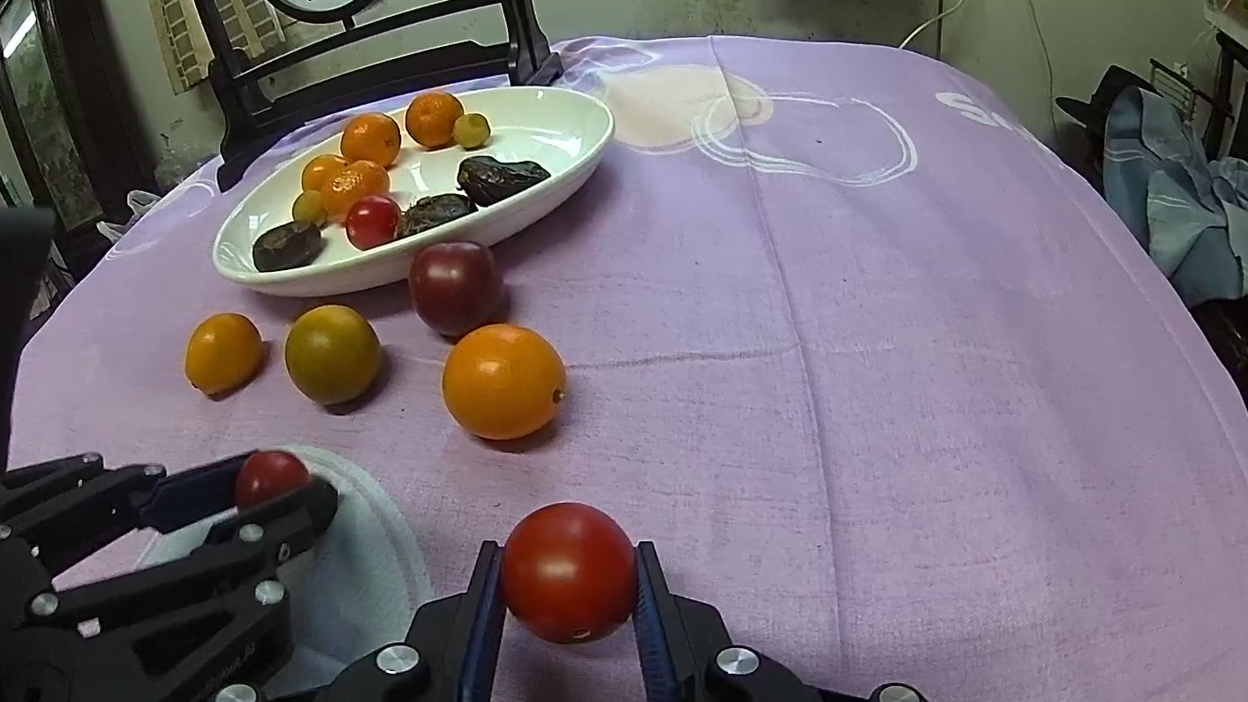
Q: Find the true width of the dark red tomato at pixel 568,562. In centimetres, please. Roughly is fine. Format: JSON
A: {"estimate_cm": 3}
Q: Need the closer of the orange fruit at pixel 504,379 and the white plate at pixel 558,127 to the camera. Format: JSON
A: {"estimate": "orange fruit"}
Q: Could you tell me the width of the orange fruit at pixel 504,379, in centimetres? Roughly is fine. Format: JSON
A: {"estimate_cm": 4}
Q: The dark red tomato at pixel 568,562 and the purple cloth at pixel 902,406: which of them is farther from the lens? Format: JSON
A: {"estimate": "purple cloth"}
